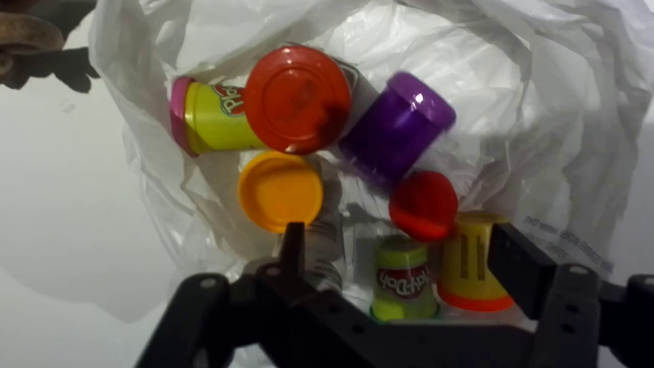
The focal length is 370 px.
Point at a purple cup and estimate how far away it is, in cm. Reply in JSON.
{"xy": [410, 115], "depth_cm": 21.1}
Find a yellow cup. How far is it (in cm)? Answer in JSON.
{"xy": [210, 127], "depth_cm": 22.3}
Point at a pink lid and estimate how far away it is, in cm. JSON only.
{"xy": [180, 86], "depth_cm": 22.0}
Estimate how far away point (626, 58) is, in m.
0.163
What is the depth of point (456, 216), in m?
0.253
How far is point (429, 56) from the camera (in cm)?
23.7
